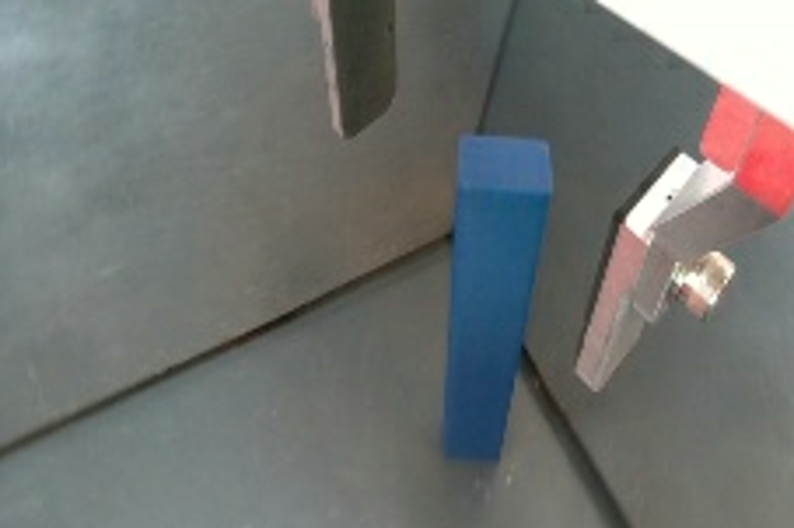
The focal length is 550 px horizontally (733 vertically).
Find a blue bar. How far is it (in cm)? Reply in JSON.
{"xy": [505, 187], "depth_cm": 18.5}
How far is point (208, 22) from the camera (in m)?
0.304
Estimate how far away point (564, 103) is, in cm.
33.3
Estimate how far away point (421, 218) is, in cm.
36.3
